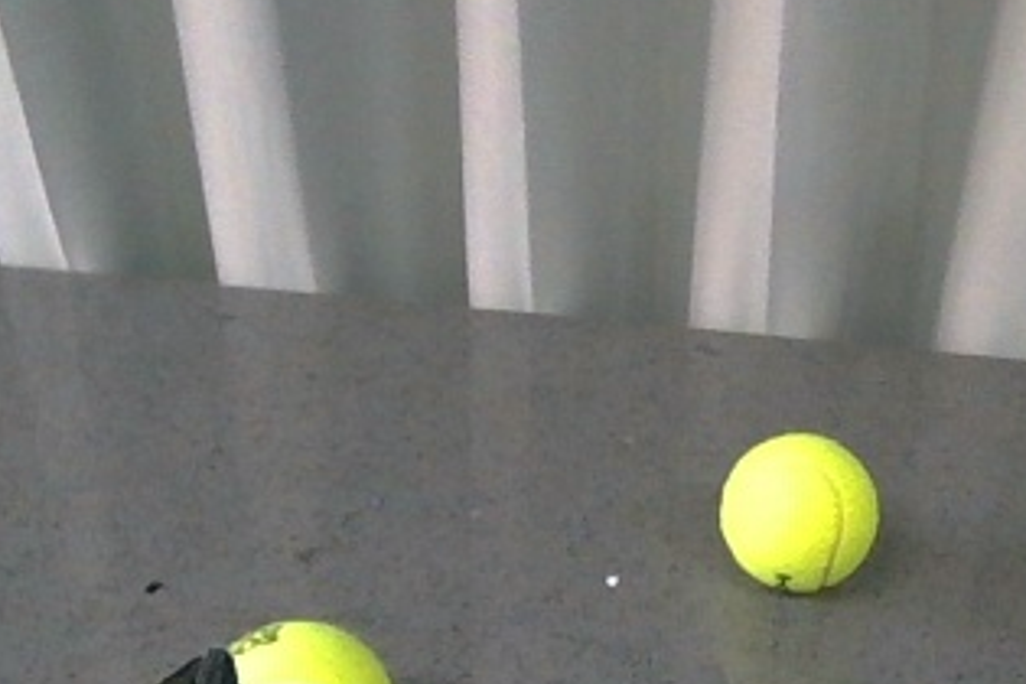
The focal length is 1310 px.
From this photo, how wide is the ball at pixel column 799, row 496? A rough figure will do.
About 6 cm

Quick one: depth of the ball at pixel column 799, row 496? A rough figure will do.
About 53 cm

